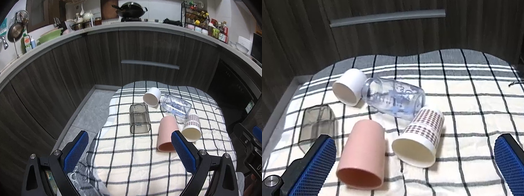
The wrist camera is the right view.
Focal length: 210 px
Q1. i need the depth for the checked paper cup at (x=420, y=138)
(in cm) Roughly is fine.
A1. 31

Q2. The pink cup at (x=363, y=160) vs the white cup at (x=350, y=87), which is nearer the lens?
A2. pink cup

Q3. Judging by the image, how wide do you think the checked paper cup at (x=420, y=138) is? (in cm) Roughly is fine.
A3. 6

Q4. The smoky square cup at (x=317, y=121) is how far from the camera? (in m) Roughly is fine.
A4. 0.43

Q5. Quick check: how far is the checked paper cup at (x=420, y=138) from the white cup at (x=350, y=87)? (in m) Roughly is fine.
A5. 0.20

